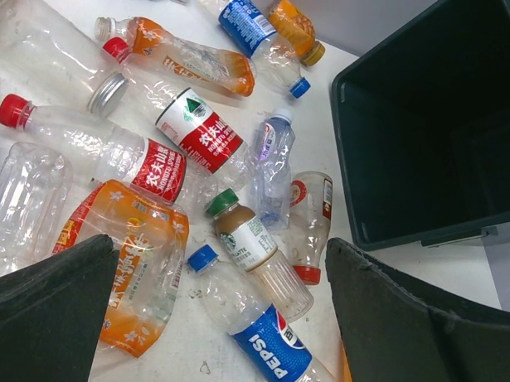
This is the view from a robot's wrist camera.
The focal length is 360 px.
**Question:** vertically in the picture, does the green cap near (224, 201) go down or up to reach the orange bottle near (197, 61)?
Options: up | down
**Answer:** up

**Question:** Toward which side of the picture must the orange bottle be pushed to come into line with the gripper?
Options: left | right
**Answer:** right

